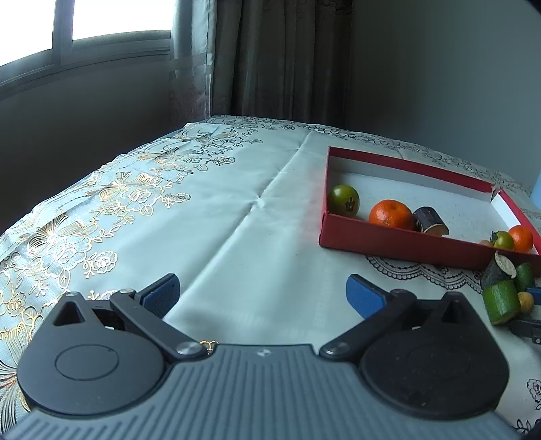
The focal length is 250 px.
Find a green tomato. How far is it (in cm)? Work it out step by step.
Position in the image: (342, 199)
Edges: (327, 196), (359, 203)
Size in pixels = sqrt((359 - 327)^2 + (203 - 196)^2) = 33 px
Physical size: about 3.3 cm
Depth = focal length * physical size / size in pixels = 250 * 3.3 / 33 = 25.0 cm
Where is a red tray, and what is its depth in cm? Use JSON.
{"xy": [474, 206], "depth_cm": 29.3}
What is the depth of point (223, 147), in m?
0.437
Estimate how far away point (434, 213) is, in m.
0.209
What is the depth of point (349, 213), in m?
0.235
